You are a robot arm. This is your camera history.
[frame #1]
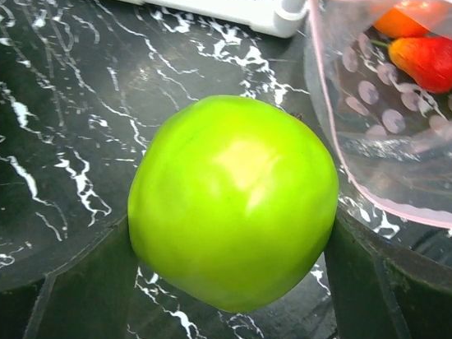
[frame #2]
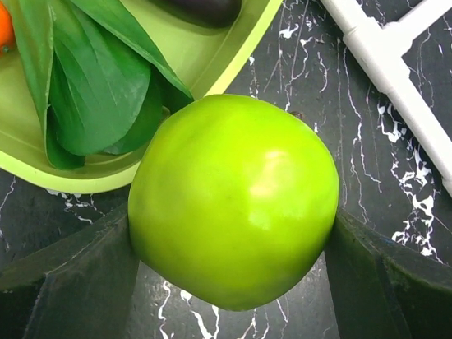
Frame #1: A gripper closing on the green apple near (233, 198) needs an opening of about 6.9 cm.
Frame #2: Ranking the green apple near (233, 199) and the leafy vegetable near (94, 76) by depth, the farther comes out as the leafy vegetable.
